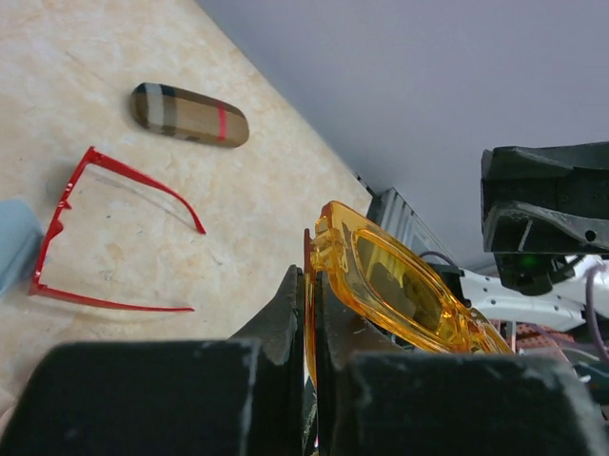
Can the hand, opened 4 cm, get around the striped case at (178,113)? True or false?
false
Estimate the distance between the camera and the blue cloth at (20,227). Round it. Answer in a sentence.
It's roughly 32 cm from the lens.
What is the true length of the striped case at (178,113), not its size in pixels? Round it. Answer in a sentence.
It's 16 cm long.
